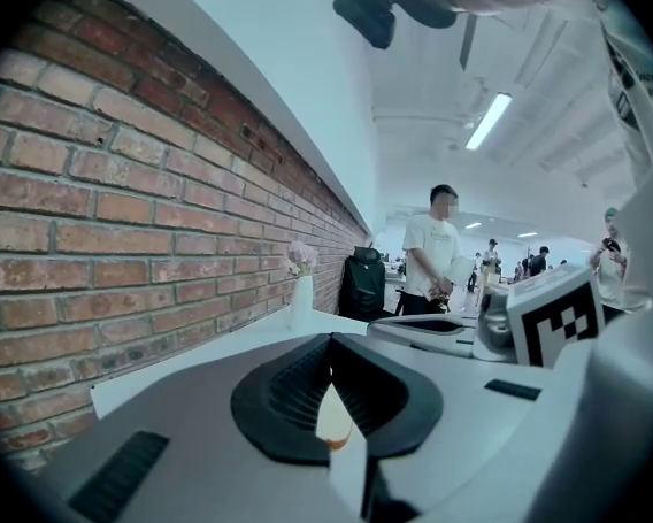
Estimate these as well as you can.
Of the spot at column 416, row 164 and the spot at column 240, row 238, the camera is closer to the spot at column 240, row 238.
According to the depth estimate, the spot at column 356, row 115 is 1.0 metres from the camera.
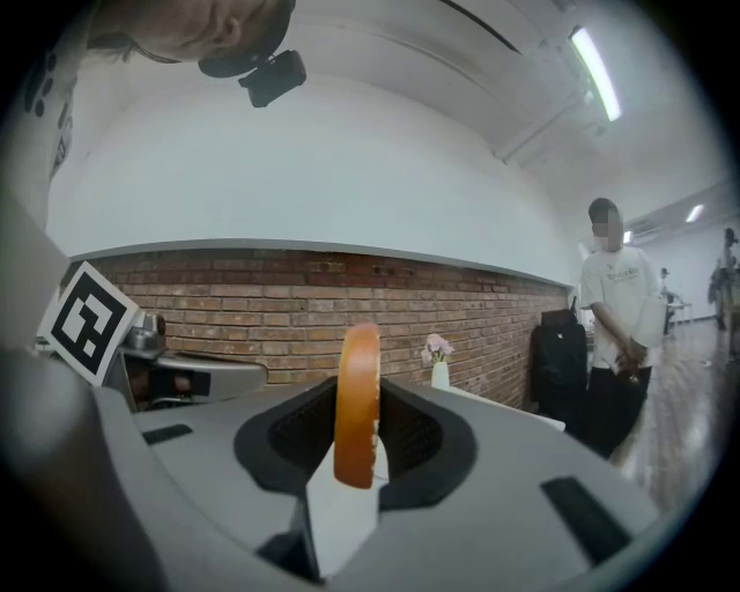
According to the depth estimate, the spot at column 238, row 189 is 0.5 metres from the camera.
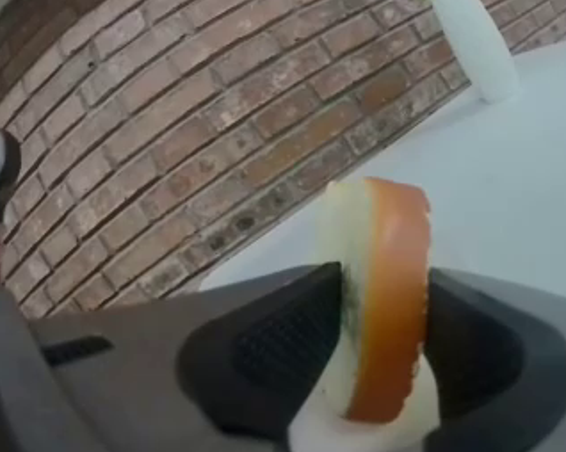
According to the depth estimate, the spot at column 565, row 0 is 0.3 metres from the camera.
